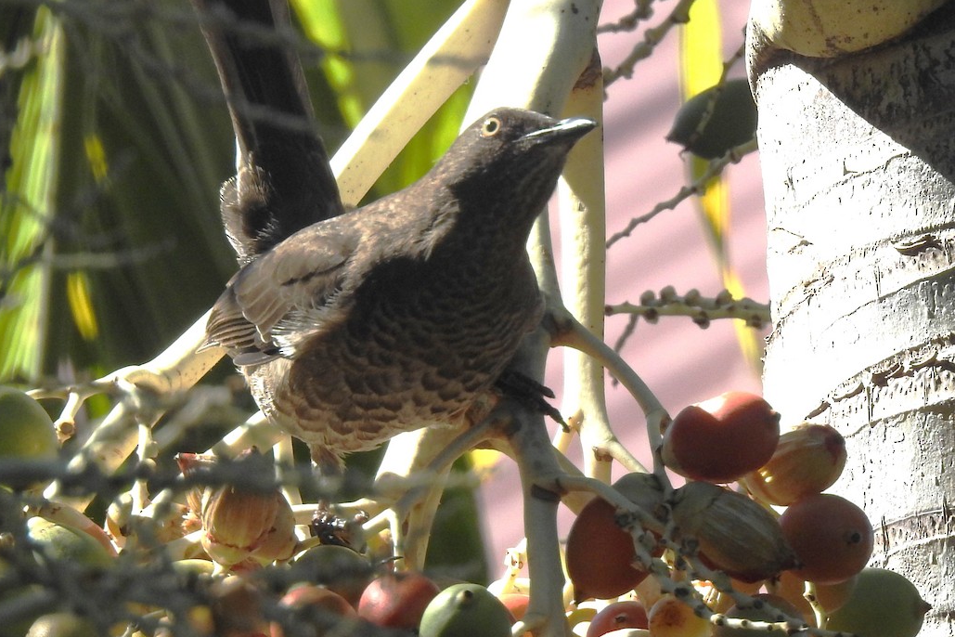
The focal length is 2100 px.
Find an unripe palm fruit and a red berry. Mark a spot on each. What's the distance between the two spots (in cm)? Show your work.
Unripe palm fruit: at (731, 531), depth ~ 46.8 cm
Red berry: at (721, 438), depth ~ 48.5 cm
Gap across the image ~ 1.9 cm
Depth gap = 48.5 - 46.8 = 1.7 cm
Straight-line distance = sqrt(gap across the image**2 + depth gap**2) = sqrt(1.9**2 + 1.7**2) = 2.5 cm
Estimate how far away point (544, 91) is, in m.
0.52
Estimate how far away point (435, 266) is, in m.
0.72
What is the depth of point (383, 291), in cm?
72.3
